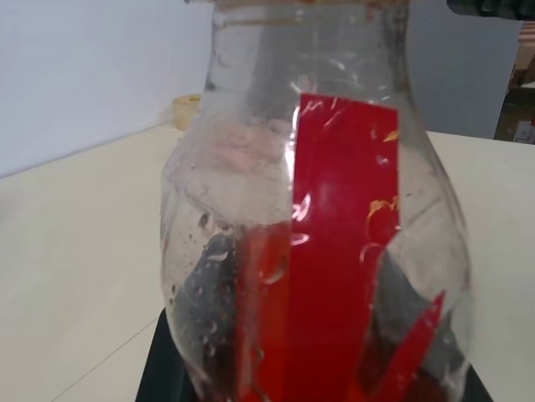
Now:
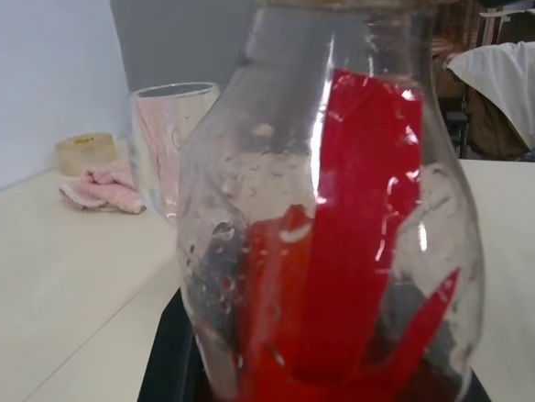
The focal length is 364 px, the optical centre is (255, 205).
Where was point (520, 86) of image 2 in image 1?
out of view
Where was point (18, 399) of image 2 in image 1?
[158, 305]
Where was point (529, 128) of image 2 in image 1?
out of view
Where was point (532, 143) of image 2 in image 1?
out of view
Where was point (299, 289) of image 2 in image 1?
on the gripper
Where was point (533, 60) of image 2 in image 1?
out of view
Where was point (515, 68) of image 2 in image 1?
out of view
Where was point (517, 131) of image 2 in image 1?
out of view
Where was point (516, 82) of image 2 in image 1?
out of view
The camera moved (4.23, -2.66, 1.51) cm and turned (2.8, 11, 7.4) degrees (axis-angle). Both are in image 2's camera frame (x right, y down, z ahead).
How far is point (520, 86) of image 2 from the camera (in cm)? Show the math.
Match in image 1: out of view, so can't triangulate
Depth ≈ 112.0 cm
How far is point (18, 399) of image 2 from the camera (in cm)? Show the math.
Match in image 1: (158, 305)
Lens distortion: small
Without the rotation = (158, 305) rotated by (-2.8, -11, -7.4) degrees = (93, 350)
Disparity in x = 93 - 18 = 75 px
Pixels from centre = 93 - 255 = -162 px
Depth = (focal length * move right - pixels from centre * move ahead) / disparity = (364 * 4.23 - (-162) * 1.51) / 75 = (1539.72 - (-244.62)) / 75 = 1784.34 / 75 = 23.8 cm
